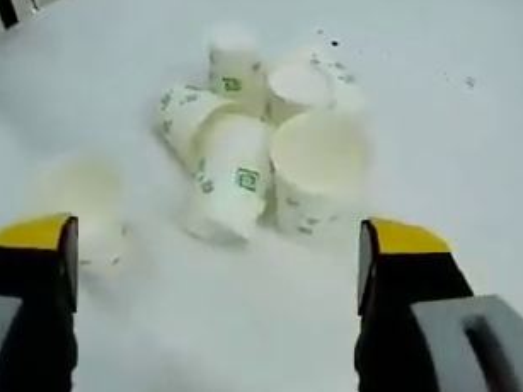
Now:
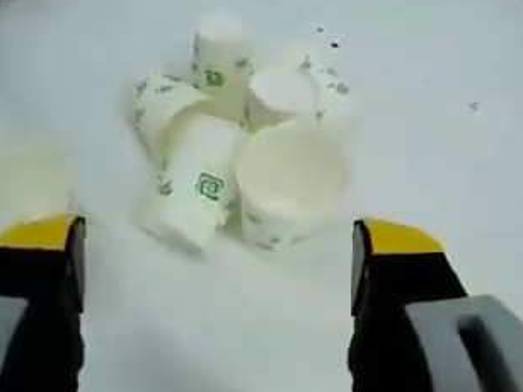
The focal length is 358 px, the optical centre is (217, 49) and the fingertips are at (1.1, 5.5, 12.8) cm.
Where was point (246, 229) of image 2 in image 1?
[282, 215]
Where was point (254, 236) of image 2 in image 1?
[292, 220]
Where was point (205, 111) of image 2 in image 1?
[232, 112]
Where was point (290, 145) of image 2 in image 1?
[316, 131]
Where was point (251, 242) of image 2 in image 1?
[288, 228]
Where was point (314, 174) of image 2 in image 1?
[337, 156]
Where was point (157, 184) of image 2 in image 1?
[199, 184]
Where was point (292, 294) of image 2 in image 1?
[332, 270]
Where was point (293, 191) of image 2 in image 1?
[324, 173]
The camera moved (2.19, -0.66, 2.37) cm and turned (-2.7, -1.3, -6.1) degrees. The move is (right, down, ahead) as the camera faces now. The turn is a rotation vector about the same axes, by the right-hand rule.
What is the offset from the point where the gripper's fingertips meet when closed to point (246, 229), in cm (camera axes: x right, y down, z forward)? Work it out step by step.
Match in image 1: (282, 215)
Lens distortion: noticeable, but triangulation still works here
With the camera's turn undone = (282, 215) rotated by (2.7, 1.3, 6.1) degrees = (272, 202)
Parallax in y = 202 - 229 = -27 px
Pixels from centre = 202 - 49 = 153 px
Depth = (focal length * move down - pixels from centre * move ahead) / parallax = (358 * (-0.66) - 153 * 2.37) / (-27) = (-236.28 - 362.61) / (-27) = -598.89 / (-27) = 22.2 cm
Right of the camera ≈ 2.0 cm
Down from the camera ≈ 12.3 cm
From the fingertips = (right, down, depth) - fingertips = (2.0, 12.3, 22.2) - (1.1, 5.5, 12.8) = (0.9, 6.8, 9.4) cm
Between the fingers? no
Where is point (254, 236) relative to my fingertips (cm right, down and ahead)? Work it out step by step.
Match in image 1: (292, 220)
Lens distortion: noticeable, but triangulation still works here
With the camera's turn undone = (292, 220) rotated by (2.7, 1.3, 6.1) degrees = (281, 208)
Parallax in y = 208 - 236 = -28 px
Pixels from centre = 208 - 49 = 159 px
Depth = (focal length * move down - pixels from centre * move ahead) / parallax = (358 * (-0.66) - 159 * 2.37) / (-28) = (-236.28 - 376.83) / (-28) = -613.11 / (-28) = 21.9 cm
Right of the camera ≈ 2.6 cm
Down from the camera ≈ 12.7 cm
From the fingertips = (right, down, depth) - fingertips = (2.6, 12.7, 21.9) - (1.1, 5.5, 12.8) = (1.5, 7.2, 9.1) cm
Between the fingers? no
